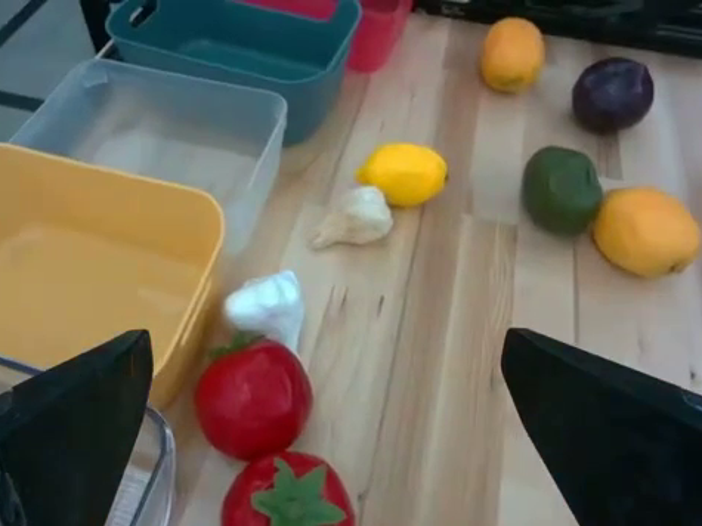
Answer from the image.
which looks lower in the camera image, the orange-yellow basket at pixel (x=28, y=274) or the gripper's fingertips the gripper's fingertips
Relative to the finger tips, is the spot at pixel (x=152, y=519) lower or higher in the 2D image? lower
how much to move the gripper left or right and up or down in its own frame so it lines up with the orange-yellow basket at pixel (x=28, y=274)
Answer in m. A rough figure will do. left: 0.20 m and down: 0.07 m
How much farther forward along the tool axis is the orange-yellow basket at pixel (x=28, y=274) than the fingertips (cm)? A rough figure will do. ~24 cm
